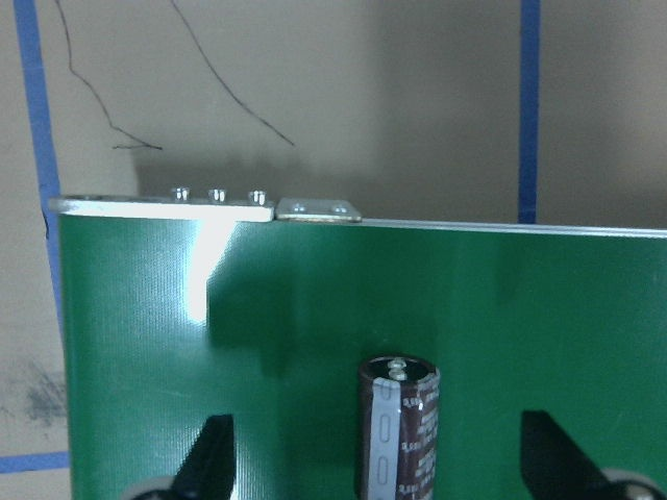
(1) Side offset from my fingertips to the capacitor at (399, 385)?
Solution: right by 1cm
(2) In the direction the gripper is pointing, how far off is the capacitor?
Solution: about 1cm
